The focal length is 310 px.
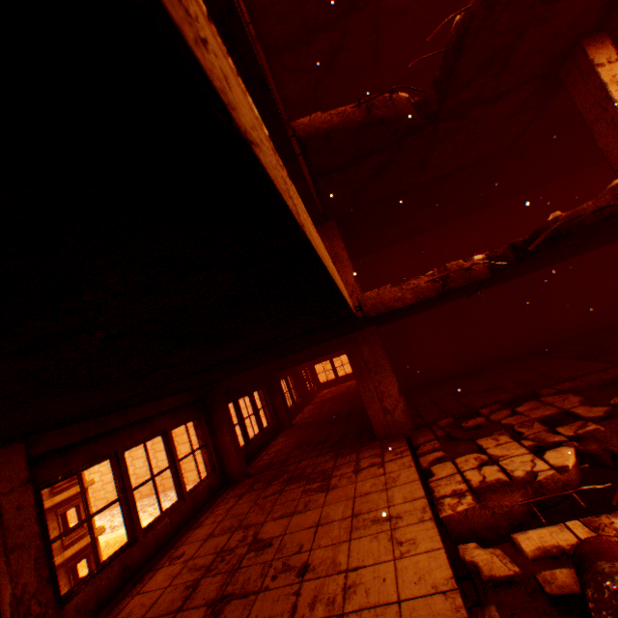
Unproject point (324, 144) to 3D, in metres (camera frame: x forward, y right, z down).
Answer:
(5.18, 0.27, -2.76)

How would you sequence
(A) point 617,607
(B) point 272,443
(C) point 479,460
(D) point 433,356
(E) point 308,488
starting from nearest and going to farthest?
(A) point 617,607
(C) point 479,460
(E) point 308,488
(B) point 272,443
(D) point 433,356

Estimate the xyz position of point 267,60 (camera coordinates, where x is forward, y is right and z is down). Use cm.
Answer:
(669, -89, -538)

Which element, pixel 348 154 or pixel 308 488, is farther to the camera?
pixel 308 488

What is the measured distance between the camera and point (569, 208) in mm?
11750

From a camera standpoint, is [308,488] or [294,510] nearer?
[294,510]

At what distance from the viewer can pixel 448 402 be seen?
8594 millimetres

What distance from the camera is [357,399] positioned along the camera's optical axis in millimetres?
13992

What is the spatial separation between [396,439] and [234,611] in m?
4.62

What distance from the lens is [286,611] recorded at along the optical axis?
322 cm

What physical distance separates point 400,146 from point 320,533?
6.85 metres

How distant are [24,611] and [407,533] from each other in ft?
14.6

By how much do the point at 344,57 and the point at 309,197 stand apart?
3601mm

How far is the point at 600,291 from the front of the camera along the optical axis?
11.3m

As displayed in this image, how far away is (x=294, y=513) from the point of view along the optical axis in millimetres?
5309

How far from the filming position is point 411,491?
4.66 metres

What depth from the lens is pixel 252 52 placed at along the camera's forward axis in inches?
132

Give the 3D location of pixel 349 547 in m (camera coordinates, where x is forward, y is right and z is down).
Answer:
(3.90, 0.51, 3.00)

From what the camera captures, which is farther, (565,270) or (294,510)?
(565,270)

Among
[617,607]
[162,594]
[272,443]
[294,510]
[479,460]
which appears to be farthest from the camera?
[272,443]

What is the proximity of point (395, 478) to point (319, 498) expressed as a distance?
141 centimetres

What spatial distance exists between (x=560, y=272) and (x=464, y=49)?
34.5 ft

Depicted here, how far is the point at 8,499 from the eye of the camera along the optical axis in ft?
12.1
